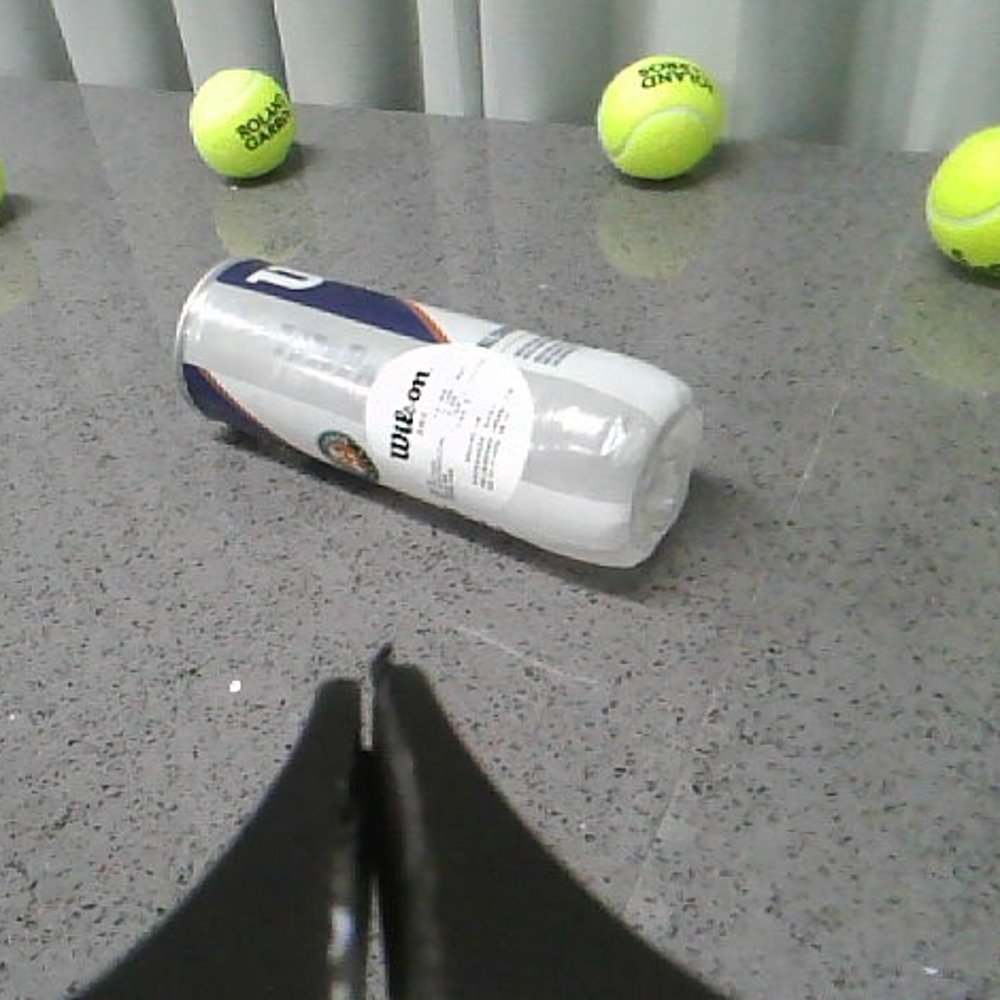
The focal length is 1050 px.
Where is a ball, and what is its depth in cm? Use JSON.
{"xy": [662, 111], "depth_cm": 57.6}
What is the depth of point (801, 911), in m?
0.279
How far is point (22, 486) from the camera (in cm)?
47.4
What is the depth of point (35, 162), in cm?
78.7
